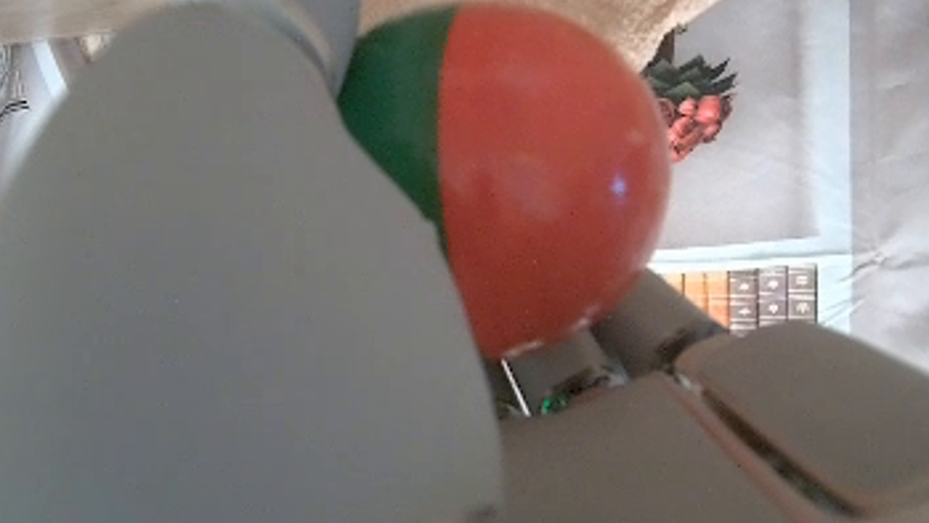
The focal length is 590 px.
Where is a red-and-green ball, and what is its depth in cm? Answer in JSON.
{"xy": [497, 104], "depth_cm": 8.8}
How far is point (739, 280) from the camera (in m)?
0.430
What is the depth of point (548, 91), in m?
0.090
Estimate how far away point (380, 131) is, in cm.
8.8
